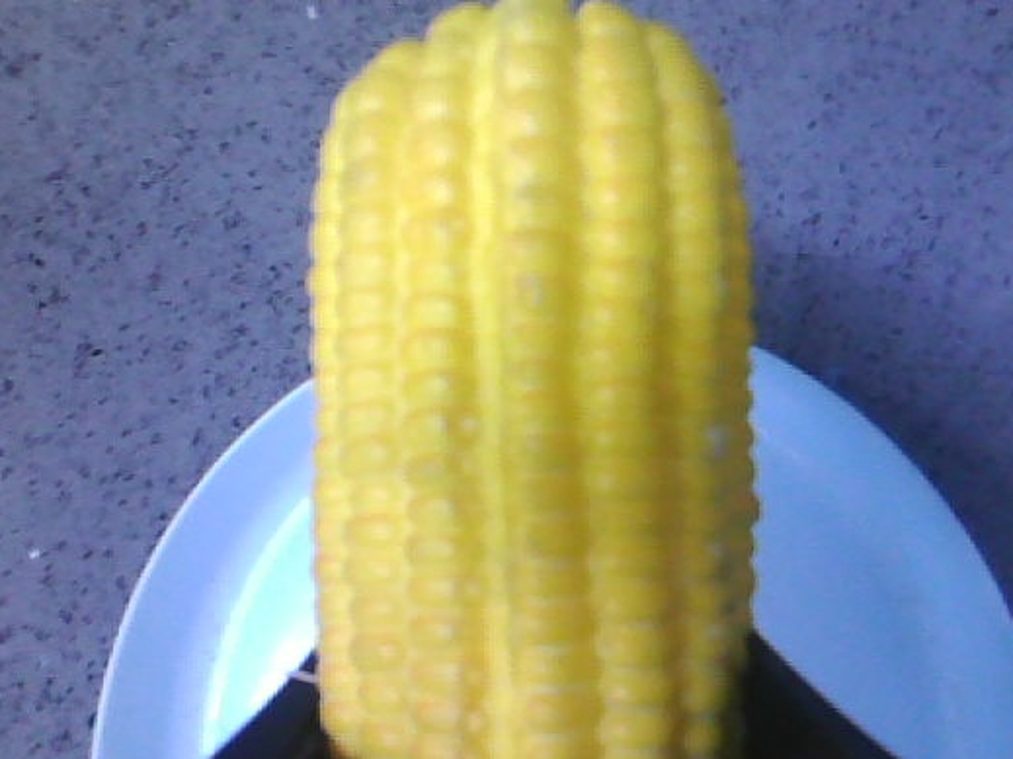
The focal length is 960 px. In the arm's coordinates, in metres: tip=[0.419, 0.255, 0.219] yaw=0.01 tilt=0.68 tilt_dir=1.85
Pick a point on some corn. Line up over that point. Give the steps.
Corn: pixel (529, 283)
Where the gripper would land: (545, 709)
Offset right in the picture ~ 0.008 m
Offset up in the picture ~ 0.035 m
Picture right, in the arm's axes = (cos(yaw), sin(yaw)) = (cos(0.01), sin(0.01)) = (1.000, 0.010)
Picture up, in the arm's axes = (-sin(yaw), cos(yaw)) = (-0.010, 1.000)
Move = offset right * picture right + offset up * picture up = 0.008 * (1.000, 0.010) + 0.035 * (-0.010, 1.000) = (0.008, 0.035) m
New position = tip + move = (0.419, 0.255) + (0.008, 0.035) = (0.427, 0.290) m
Distance to move = sqrt(0.008**2 + 0.035**2) = 0.036 m
Lined up before moving (within 0.02 m)? 0.036 >= 0.02, so no
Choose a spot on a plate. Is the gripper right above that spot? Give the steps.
Plate: pixel (875, 599)
Where the gripper would land: (545, 709)
Offset right in the picture ~ 0.049 m
Offset up in the picture ~ 0.022 m
Picture right, in the arm's axes = (cos(yaw), sin(yaw)) = (cos(0.01), sin(0.01)) = (1.000, 0.010)
Picture up, in the arm's axes = (-sin(yaw), cos(yaw)) = (-0.010, 1.000)
Move = offset right * picture right + offset up * picture up = 0.049 * (1.000, 0.010) + 0.022 * (-0.010, 1.000) = (0.049, 0.022) m
New position = tip + move = (0.419, 0.255) + (0.049, 0.022) = (0.468, 0.277) m
Distance to move = sqrt(0.049**2 + 0.022**2) = 0.054 m
Lined up (within 0.02 m)? 0.054 >= 0.02, so no
